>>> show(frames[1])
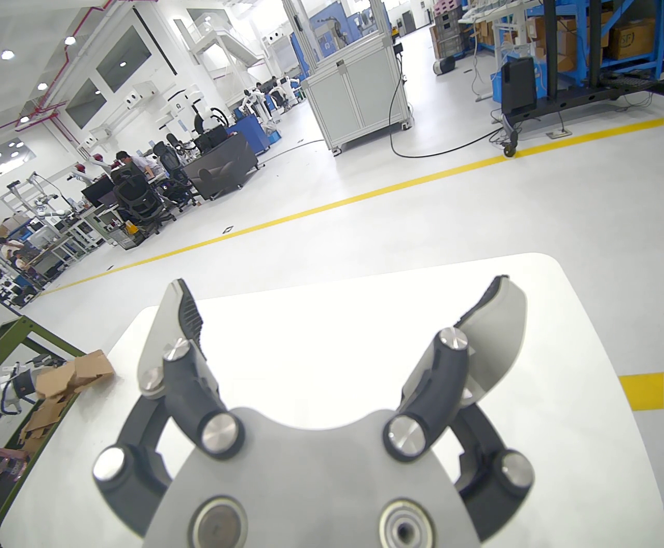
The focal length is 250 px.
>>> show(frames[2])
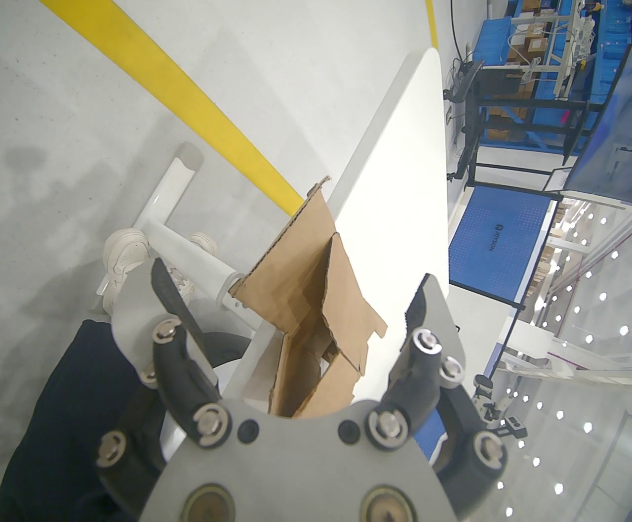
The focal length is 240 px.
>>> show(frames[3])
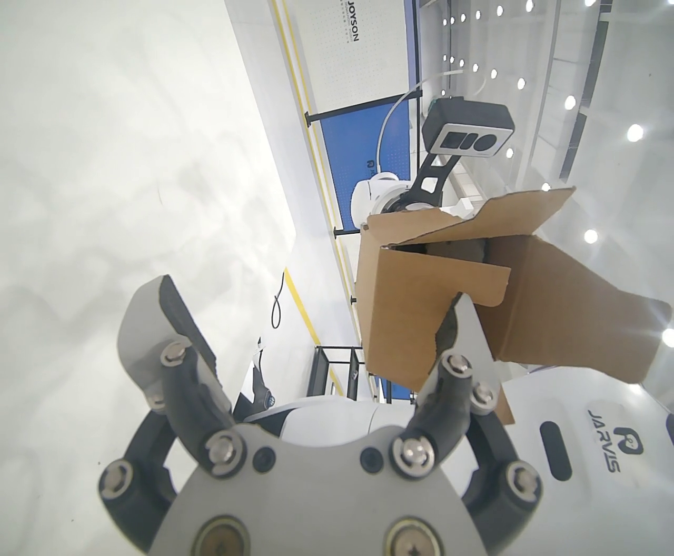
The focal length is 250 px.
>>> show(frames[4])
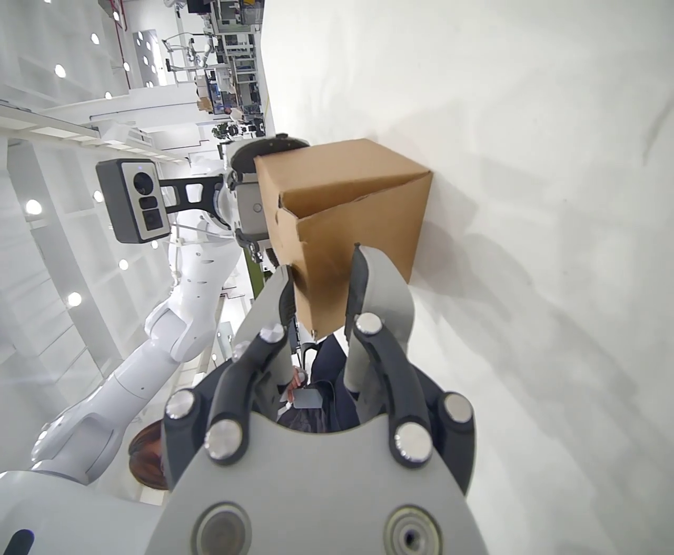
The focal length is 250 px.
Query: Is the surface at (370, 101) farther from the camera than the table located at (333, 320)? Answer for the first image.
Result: Yes
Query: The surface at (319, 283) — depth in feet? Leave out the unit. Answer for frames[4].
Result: 0.4
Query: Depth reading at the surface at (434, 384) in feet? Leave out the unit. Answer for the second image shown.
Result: 0.2
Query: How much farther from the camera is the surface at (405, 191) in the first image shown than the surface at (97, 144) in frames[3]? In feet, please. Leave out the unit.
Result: 5.1
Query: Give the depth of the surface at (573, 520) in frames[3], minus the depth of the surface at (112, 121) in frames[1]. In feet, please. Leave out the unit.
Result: -14.3
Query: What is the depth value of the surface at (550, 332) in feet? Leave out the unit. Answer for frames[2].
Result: 11.4
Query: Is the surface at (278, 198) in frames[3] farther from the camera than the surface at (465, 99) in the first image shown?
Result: No
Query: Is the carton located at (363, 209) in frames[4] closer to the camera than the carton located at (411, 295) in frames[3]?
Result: Yes
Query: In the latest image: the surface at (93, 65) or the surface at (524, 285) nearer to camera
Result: surface at (524, 285)
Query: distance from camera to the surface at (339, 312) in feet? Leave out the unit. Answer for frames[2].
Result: 0.5
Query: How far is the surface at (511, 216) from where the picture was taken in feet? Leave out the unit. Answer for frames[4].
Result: 0.3
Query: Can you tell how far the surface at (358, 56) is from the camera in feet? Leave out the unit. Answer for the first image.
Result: 6.9
